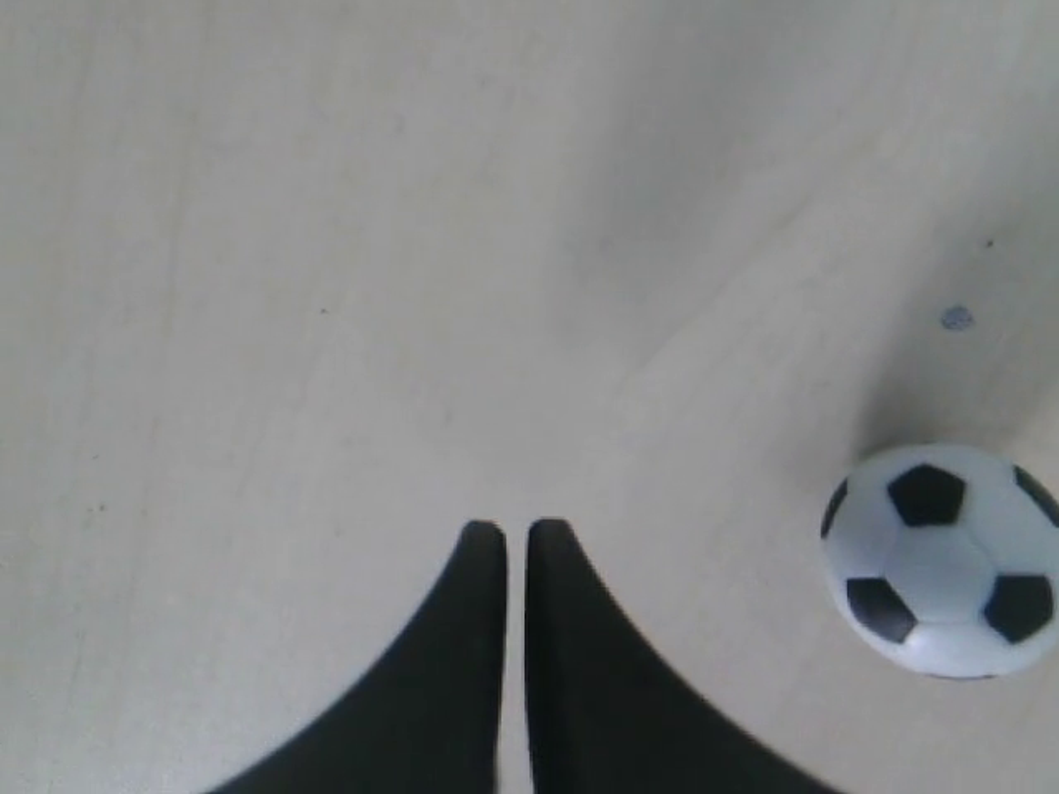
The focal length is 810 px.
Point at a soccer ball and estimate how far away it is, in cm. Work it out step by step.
Pixel: (942, 561)
Edges: (939, 444), (939, 675)
Apparent size = 675 − 444 = 231 px
Real size ≈ 3.2 cm
Distance = focal length × real size / apparent size = 810 × 3.2 / 231 = 11.2 cm
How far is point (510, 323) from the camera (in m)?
0.129
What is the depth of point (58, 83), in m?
0.112
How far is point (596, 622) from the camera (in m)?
0.088
